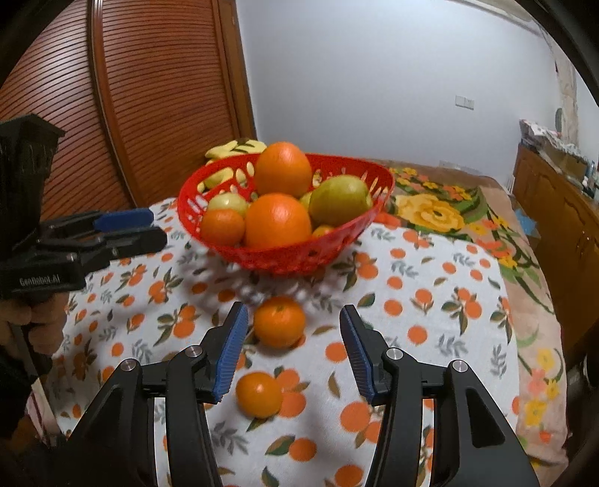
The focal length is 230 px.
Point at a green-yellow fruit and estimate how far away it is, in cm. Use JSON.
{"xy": [340, 200], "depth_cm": 21.2}
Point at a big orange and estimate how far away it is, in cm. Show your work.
Position in the image: (277, 220)
Edge pixels: (245, 224), (308, 215)
Size in pixels = √((308 − 245)² + (224 − 215)²) = 64 px
Actual size ≈ 6.4 cm
Depth = focal length × actual size / size in pixels = 230 × 6.4 / 64 = 23.0 cm
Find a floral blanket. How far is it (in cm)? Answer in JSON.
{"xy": [452, 203], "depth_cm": 82.9}
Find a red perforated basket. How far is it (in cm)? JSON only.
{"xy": [304, 257], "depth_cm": 18.4}
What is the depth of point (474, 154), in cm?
138.7
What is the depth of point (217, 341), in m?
0.086
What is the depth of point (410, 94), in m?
1.360
